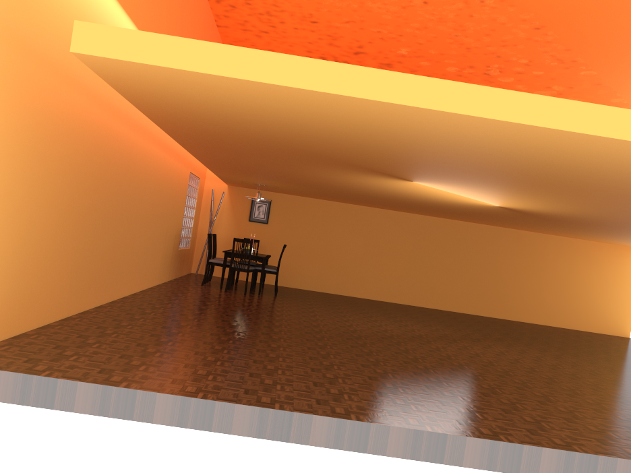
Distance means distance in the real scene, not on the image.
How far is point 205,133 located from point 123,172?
45.0 inches

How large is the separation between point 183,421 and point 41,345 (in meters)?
1.27

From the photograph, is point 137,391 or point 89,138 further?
point 89,138

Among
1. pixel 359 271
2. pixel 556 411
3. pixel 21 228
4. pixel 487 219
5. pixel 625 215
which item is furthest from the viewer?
pixel 359 271

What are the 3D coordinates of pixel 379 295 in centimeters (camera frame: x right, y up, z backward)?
(120, -111, -1124)

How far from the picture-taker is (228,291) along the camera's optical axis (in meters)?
8.80

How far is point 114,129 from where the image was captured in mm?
5399

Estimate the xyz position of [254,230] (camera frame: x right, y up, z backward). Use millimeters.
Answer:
(-1139, 106, -11144)

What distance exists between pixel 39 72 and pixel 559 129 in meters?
3.12

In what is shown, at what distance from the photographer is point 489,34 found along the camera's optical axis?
853 centimetres

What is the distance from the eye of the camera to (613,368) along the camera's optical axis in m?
6.78

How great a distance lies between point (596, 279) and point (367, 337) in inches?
276

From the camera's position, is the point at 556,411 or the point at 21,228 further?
the point at 556,411

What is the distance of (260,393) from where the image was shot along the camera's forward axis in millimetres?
3462

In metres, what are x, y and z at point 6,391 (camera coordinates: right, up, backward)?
(-1.63, -0.82, -3.12)

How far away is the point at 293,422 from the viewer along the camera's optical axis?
318 cm

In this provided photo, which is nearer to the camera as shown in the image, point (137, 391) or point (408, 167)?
point (137, 391)

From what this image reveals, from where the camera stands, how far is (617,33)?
7878 mm

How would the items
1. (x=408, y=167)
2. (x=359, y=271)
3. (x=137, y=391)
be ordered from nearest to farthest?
(x=137, y=391) → (x=408, y=167) → (x=359, y=271)

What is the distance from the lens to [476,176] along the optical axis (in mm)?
5417

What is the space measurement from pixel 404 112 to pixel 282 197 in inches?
310

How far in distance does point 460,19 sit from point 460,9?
329mm

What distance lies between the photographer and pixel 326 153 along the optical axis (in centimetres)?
539
